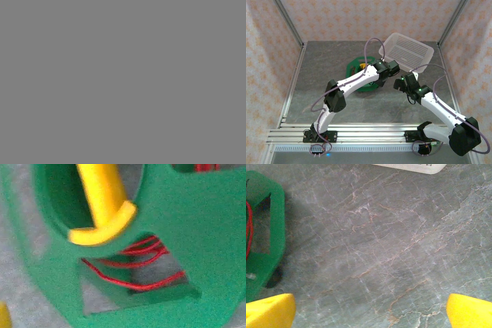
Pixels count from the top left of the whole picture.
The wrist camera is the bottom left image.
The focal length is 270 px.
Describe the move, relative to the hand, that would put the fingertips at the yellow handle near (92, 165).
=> 0.030m left / 0.027m up / 0.108m forward
